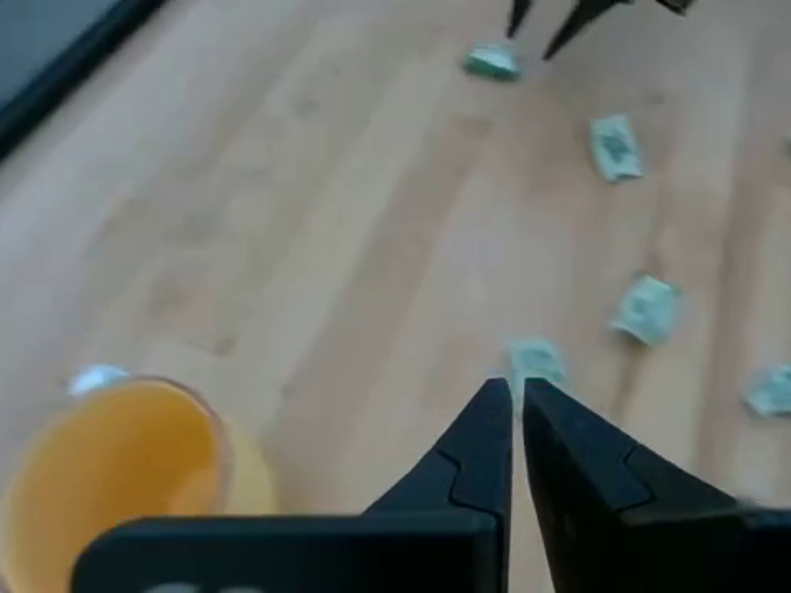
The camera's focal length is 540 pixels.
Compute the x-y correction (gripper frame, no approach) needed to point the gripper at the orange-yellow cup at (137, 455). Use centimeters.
15.5 centimeters left, 8.9 centimeters down

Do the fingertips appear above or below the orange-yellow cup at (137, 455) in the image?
above

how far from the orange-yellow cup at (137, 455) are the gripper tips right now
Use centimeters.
around 20.5 centimeters

